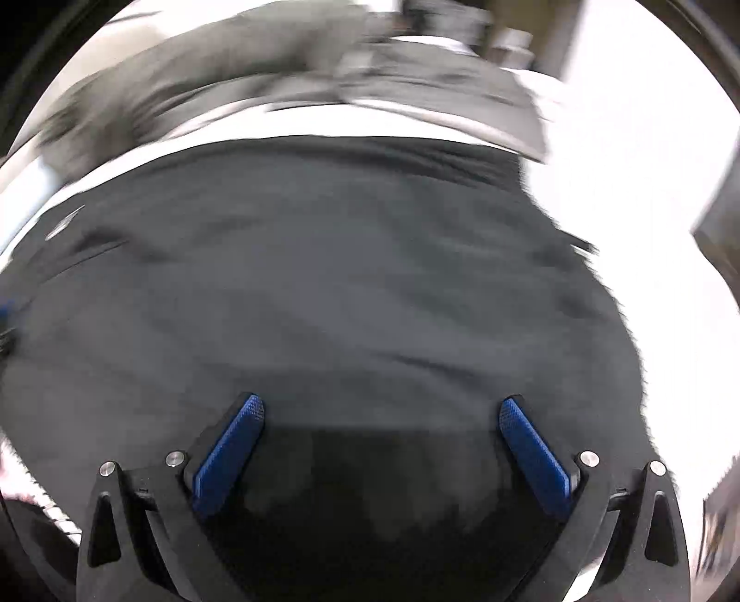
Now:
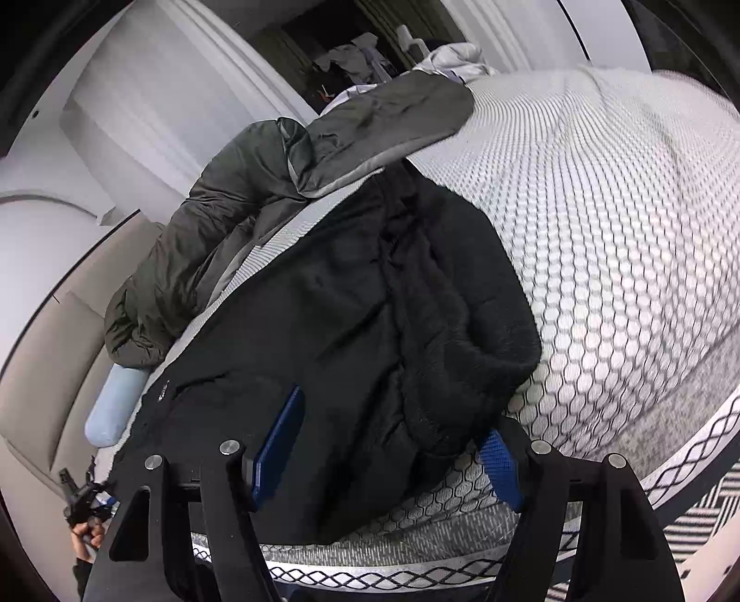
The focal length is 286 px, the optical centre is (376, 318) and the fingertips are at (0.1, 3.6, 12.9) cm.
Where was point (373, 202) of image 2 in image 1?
[494, 175]
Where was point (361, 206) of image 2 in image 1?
[472, 165]
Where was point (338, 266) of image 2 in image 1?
[449, 221]
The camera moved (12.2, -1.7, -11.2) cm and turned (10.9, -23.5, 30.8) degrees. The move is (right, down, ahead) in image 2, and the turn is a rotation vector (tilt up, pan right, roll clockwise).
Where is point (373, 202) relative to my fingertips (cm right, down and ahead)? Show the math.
Match in image 1: (494, 175)
Lens distortion: noticeable, but triangulation still works here
Corrected for the turn = (494, 175) rotated by (-10.9, 23.5, -30.8) degrees = (540, 138)
Disparity in x = 540 - 373 = 167 px
Pixels from centre = 540 - 376 = 164 px
Depth = (focal length * move right - pixels from centre * move ahead) / disparity = (286 * 12.2 - 164 * (-11.2)) / 167 = (3489.2 - (-1836.8)) / 167 = 5326 / 167 = 31.9 cm
Right of the camera ≈ -0.3 cm
Down from the camera ≈ -13.8 cm
From the fingertips = (right, down, depth) - fingertips = (-0.3, -13.8, 31.9) - (0.1, 3.6, 12.9) = (-0.4, -17.4, 19.0) cm
If I closed now, would that point be between the fingertips? no
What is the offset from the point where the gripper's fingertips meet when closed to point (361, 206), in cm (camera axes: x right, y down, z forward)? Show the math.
Match in image 1: (472, 165)
Lens distortion: noticeable, but triangulation still works here
Corrected for the turn = (472, 165) rotated by (-10.9, 23.5, -30.8) degrees = (511, 148)
Disparity in x = 511 - 361 = 150 px
Pixels from centre = 511 - 376 = 135 px
Depth = (focal length * move right - pixels from centre * move ahead) / disparity = (286 * 12.2 - 135 * (-11.2)) / 150 = (3489.2 - (-1512)) / 150 = 5001.2 / 150 = 33.3 cm
Right of the camera ≈ -1.8 cm
Down from the camera ≈ -13.8 cm
From the fingertips = (right, down, depth) - fingertips = (-1.8, -13.8, 33.3) - (0.1, 3.6, 12.9) = (-1.9, -17.4, 20.4) cm
If I closed now, would that point be between the fingertips? no
